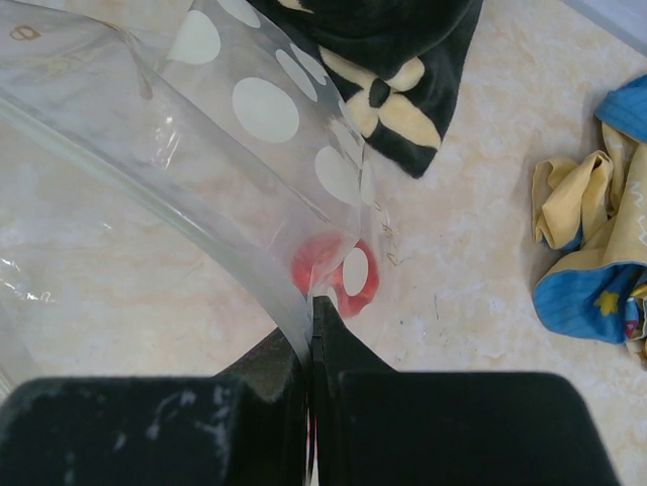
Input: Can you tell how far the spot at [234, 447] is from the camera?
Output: 30 mm
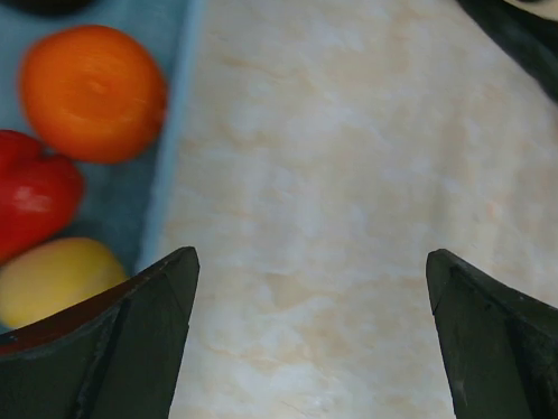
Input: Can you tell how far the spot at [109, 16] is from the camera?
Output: 292 mm
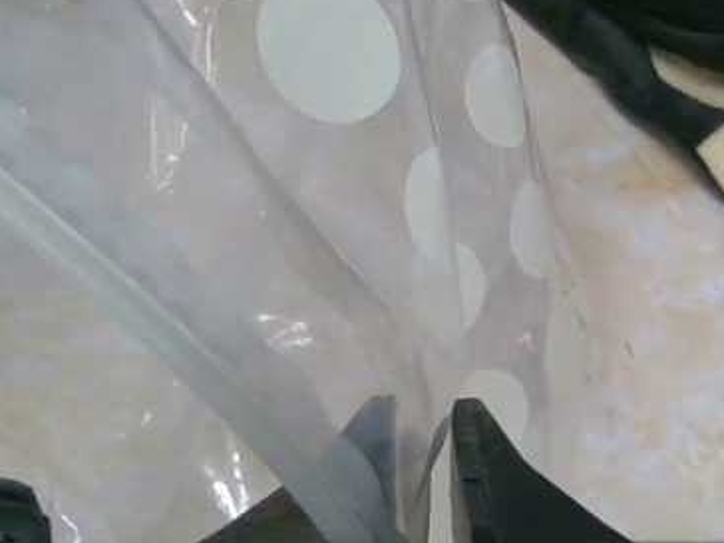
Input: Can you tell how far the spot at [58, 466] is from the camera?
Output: 315 mm
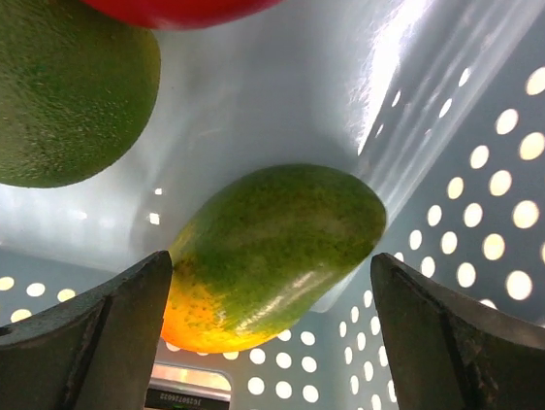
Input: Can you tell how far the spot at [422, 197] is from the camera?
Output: 161 mm
